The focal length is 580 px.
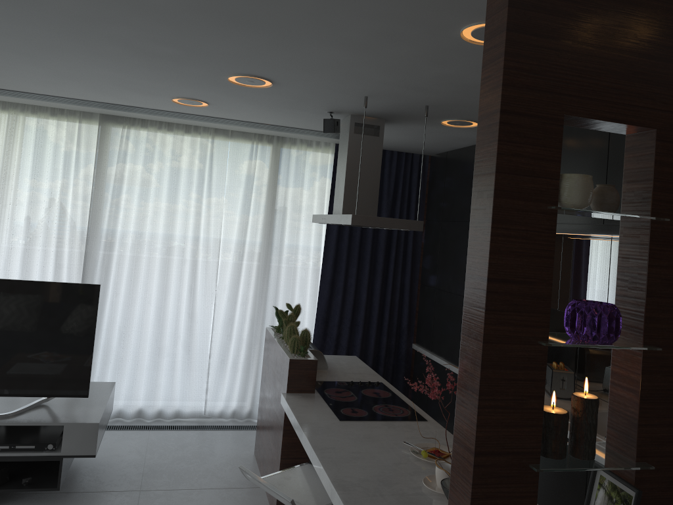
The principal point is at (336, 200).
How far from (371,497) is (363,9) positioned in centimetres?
182

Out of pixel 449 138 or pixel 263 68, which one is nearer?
pixel 263 68

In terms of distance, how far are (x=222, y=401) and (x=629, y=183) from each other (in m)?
4.38

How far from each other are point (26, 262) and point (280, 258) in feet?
6.87

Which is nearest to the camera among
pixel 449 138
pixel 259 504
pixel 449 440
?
pixel 449 440

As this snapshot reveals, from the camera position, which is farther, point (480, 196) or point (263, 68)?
point (263, 68)

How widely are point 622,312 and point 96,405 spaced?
3.34 metres

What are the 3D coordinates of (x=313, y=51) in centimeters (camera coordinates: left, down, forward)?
(10, -67, 261)

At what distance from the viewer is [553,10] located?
4.68 ft

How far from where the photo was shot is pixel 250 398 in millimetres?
5192

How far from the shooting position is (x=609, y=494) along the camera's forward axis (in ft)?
4.96

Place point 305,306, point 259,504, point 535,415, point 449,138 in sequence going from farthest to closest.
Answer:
point 305,306 > point 449,138 > point 259,504 > point 535,415

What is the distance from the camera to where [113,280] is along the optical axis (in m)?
4.93

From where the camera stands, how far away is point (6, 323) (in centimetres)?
351

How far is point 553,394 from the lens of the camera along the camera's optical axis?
1.47 metres

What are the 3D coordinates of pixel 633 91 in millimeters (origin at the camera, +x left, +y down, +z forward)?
(-759, -278, 1482)

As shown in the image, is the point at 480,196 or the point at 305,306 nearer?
the point at 480,196

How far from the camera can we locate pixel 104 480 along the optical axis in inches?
149

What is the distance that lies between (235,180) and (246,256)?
0.69 meters

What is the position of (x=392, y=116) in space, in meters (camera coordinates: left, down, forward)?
(-0.38, -0.56, 3.88)

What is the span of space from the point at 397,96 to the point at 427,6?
1332mm

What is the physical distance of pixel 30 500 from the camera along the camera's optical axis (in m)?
3.45

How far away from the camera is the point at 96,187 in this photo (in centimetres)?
489
